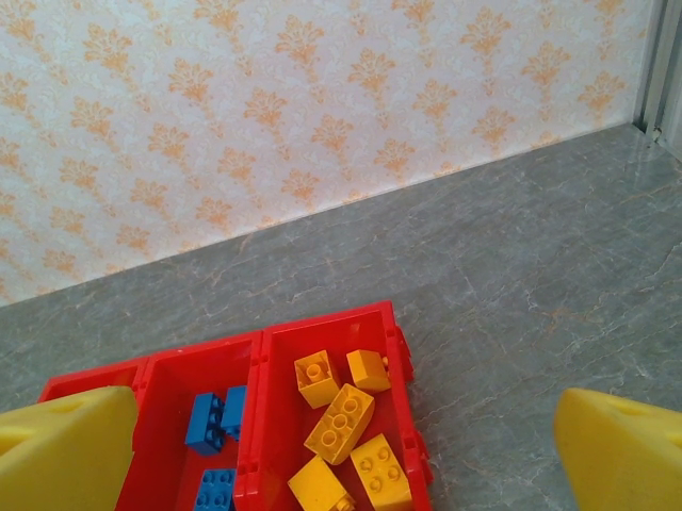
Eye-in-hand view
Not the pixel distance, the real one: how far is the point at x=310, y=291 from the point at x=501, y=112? Approx. 13.8 inches
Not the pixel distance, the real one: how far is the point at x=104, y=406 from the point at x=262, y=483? Approx. 9.7 inches
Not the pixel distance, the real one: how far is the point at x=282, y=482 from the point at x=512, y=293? Approx. 10.8 inches
